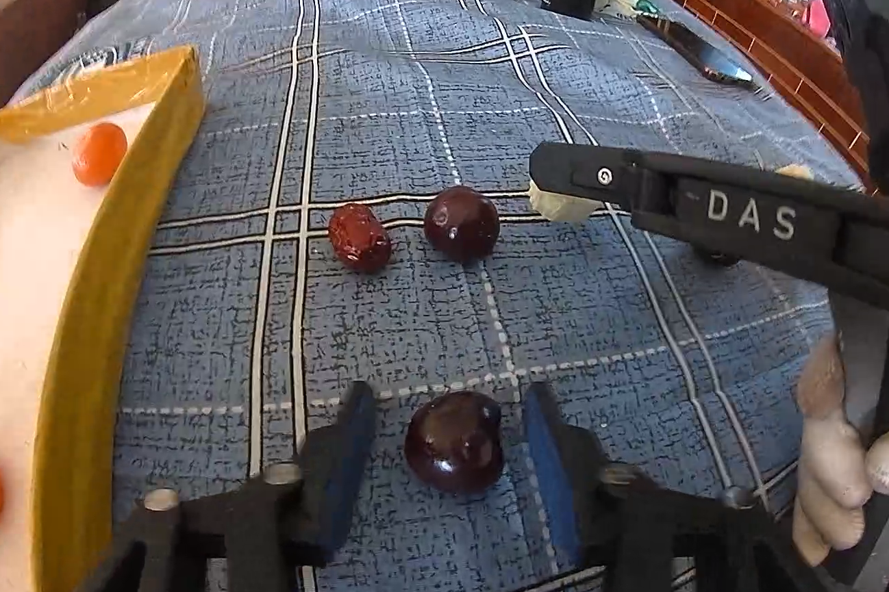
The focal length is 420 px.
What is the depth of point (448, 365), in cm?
13.7
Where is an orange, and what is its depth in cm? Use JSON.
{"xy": [100, 150], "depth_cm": 15.0}
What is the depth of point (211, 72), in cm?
23.8
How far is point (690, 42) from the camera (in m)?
0.367
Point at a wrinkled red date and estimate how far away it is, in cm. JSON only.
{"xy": [358, 237], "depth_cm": 14.6}
